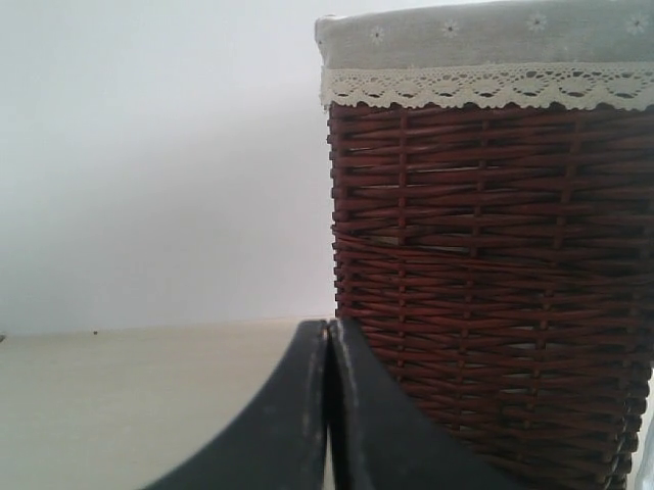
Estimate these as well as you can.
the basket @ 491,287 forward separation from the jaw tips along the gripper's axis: 11.2 cm
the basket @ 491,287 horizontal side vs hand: Right
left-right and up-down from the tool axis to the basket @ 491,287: 7.7 cm right, 4.1 cm down
